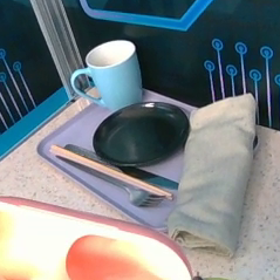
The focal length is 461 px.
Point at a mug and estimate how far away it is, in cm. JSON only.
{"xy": [111, 73], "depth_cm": 73.2}
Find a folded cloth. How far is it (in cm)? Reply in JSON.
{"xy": [215, 172], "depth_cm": 58.5}
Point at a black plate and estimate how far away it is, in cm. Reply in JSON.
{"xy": [141, 134], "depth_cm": 72.0}
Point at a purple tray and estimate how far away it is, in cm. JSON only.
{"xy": [61, 143], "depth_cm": 77.1}
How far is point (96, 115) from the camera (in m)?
0.799
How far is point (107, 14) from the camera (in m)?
0.779
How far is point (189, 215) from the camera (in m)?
0.533
